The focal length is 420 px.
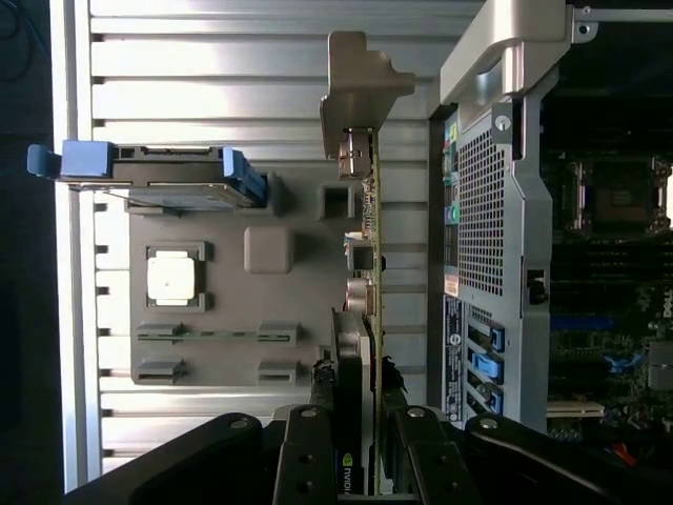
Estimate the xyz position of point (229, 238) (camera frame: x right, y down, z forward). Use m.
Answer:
(-0.099, -0.018, 0.386)

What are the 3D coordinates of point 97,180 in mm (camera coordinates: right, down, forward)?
(-136, -44, 234)

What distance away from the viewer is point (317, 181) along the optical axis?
0.390 metres

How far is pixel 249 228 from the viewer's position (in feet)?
0.823

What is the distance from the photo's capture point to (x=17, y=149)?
1.228 meters

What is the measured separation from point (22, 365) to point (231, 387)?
121.4 centimetres

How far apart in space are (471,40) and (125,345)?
0.391 meters

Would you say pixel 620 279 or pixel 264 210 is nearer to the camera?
pixel 264 210

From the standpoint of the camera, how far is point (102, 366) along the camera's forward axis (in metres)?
0.397

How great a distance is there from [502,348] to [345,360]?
15.8cm

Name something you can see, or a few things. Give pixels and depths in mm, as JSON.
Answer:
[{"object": "gpu", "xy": [365, 264], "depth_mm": 145}]

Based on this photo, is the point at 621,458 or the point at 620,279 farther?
the point at 620,279

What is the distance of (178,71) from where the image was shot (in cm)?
38.9

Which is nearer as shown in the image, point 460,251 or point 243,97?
point 460,251

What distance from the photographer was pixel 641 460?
0.351 meters

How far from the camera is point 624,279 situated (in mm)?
383

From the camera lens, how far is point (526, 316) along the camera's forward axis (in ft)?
0.762

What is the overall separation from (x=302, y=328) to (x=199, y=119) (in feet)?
0.726
